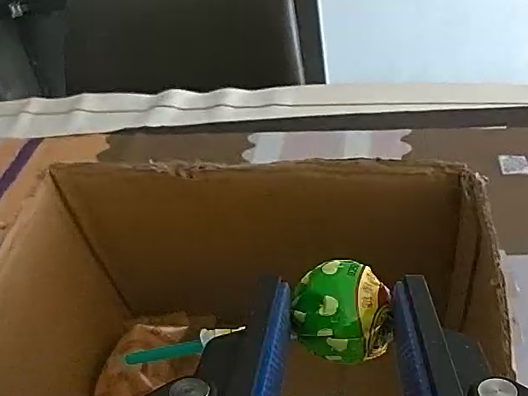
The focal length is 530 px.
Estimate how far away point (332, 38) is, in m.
1.405
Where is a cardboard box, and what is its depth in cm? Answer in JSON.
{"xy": [108, 246], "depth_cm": 30.5}
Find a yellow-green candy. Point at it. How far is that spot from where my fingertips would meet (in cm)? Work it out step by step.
Where the fingertips would meet: at (345, 295), depth ≈ 12.9 cm
Yellow-green candy: at (340, 308), depth ≈ 11.8 cm
Ahead = object depth − fingertip depth = 11.8 − 12.9 = -1.1 cm
Right of the fingertips ≈ -0.1 cm
Down from the fingertips ≈ 0.0 cm
Distance = √(ahead² + right² + down²) = √((-1.1)² + (-0.1)² + 0.0²) = 1.1 cm
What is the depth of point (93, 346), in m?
0.296
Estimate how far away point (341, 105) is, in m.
0.578
